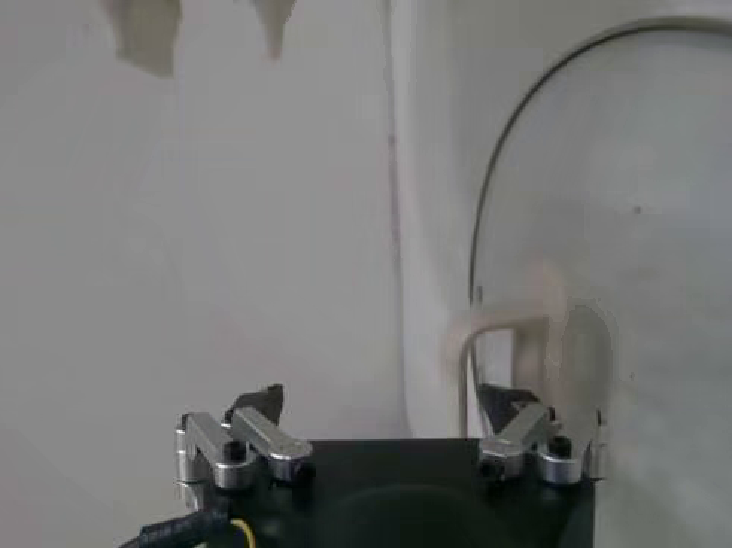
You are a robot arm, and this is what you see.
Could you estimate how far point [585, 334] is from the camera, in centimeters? 22.9 centimeters.
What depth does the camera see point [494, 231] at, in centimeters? 31.7 centimeters.
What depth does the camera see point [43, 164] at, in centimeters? 51.5 centimeters.
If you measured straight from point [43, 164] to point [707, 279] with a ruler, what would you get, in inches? 23.2 inches.
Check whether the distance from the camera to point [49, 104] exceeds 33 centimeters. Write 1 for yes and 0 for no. 1
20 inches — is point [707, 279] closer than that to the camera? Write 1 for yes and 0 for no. 1
